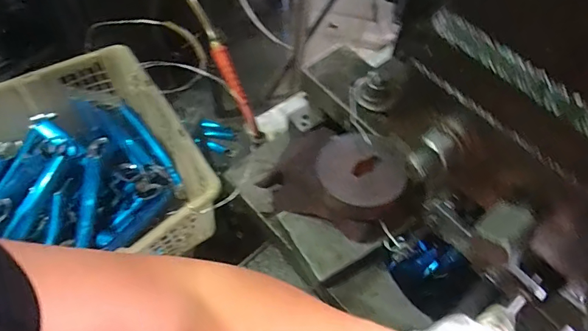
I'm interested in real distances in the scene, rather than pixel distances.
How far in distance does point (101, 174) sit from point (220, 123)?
902 millimetres

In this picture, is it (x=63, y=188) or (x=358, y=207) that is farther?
(x=63, y=188)

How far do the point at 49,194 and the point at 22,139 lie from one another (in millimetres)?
143

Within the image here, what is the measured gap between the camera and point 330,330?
13.16 inches

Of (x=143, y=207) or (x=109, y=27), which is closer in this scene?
(x=143, y=207)

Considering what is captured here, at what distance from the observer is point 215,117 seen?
1564mm

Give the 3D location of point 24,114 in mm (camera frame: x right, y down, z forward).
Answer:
(-435, -83, 652)

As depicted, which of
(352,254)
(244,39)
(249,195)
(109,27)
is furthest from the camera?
(244,39)

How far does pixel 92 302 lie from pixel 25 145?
0.524m

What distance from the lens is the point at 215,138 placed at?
4.926 ft

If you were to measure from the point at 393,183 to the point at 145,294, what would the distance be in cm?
27.4

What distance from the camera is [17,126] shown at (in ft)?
2.160

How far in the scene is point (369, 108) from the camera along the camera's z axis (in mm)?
519

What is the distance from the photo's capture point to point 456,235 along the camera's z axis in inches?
17.54

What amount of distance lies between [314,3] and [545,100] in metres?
1.100

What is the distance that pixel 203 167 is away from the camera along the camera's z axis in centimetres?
54.4

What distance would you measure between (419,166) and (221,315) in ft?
0.614

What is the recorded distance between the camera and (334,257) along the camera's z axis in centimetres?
49.4

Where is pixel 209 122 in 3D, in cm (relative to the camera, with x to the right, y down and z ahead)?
(-31.2, -15.9, 149.2)

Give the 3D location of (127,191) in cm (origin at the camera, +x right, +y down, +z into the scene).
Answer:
(-26.4, 4.1, 64.1)

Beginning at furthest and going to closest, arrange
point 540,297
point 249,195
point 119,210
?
point 119,210 > point 249,195 > point 540,297

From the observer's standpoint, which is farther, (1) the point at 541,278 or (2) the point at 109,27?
(2) the point at 109,27

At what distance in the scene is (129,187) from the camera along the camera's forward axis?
2.097 ft
